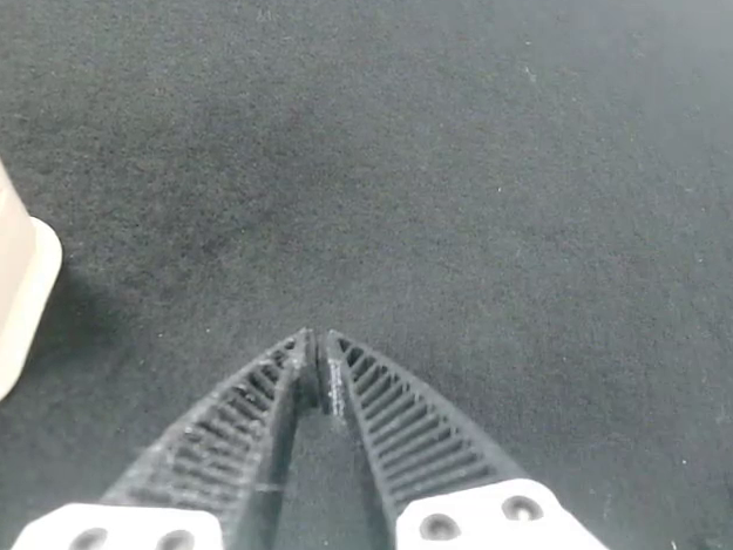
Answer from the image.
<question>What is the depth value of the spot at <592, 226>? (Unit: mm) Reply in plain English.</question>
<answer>The depth is 249 mm.</answer>
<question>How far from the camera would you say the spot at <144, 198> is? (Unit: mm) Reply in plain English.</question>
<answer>Looks like 206 mm.</answer>
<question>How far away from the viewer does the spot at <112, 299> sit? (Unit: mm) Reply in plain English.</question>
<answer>That's 185 mm.</answer>
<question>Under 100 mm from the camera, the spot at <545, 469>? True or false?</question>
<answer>False</answer>
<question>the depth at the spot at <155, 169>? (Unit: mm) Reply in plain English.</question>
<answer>The camera is 213 mm from the spot at <155, 169>.</answer>
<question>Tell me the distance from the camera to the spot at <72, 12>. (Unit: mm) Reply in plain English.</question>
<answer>About 241 mm from the camera.</answer>
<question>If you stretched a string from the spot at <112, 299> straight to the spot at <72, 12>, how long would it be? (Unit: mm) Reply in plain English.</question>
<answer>About 148 mm, straight-line.</answer>
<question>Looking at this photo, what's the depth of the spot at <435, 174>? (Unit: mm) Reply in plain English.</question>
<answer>244 mm, roughly.</answer>
